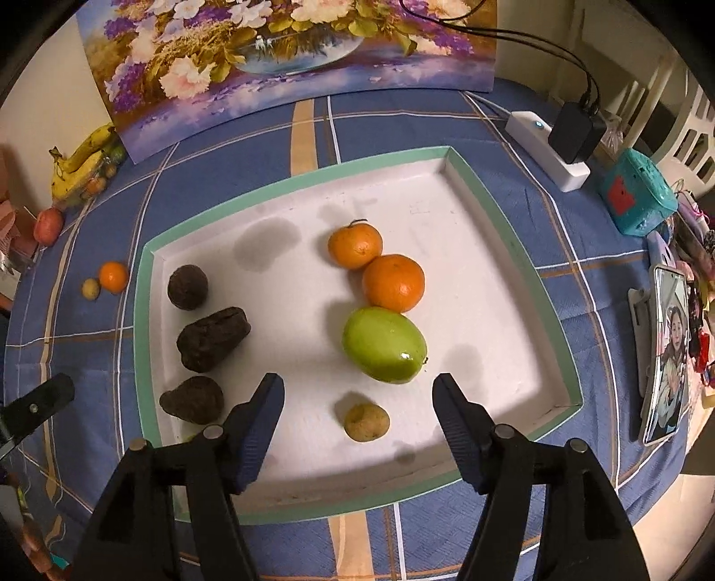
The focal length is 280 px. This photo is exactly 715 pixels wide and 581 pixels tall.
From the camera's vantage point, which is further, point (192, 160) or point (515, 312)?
point (192, 160)

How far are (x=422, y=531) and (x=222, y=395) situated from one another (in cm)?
16.4

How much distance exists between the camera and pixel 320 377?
17.2 cm

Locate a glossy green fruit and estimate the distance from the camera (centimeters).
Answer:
(384, 344), 14.1 centimeters

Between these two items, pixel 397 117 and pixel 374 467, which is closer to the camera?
pixel 374 467

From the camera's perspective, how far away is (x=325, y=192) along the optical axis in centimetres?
21.8

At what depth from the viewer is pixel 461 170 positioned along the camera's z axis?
0.199 m

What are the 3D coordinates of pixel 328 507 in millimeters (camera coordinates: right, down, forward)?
(-16, 118, 129)

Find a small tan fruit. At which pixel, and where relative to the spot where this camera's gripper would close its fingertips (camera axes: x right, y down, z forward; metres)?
(367,421), offset (0.005, 0.027, 0.013)

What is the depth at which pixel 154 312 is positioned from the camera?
19.1cm

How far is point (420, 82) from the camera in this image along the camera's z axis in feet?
0.925

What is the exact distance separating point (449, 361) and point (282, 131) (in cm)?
29.6

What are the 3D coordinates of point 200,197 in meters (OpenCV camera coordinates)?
(-0.163, -0.114, 0.238)

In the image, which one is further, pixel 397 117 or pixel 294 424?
pixel 397 117

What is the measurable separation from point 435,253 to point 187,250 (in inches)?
8.56

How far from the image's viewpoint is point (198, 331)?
0.157 meters

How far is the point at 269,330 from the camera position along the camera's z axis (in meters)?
0.185

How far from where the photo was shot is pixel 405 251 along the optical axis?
199 mm

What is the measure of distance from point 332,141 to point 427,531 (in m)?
0.344
